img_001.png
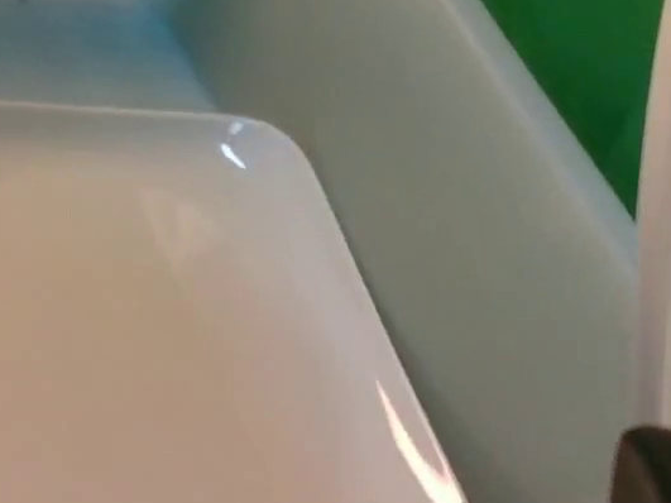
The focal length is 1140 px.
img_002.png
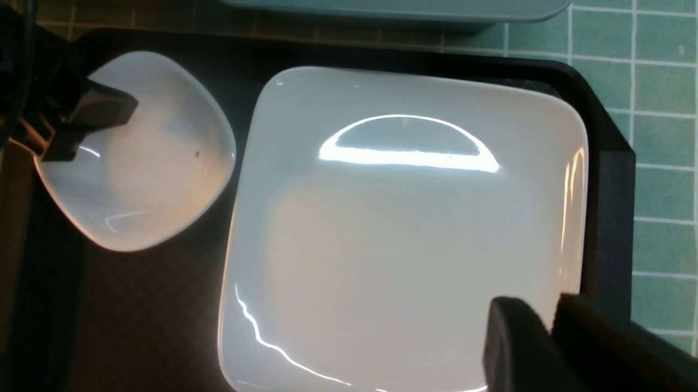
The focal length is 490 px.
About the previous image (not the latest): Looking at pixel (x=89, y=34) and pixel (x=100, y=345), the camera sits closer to pixel (x=100, y=345).
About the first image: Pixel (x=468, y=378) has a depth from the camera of 490mm.
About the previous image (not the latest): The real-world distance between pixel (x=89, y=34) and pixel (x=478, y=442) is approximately 264mm.
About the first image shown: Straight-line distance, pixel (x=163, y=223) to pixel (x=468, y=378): 144mm.
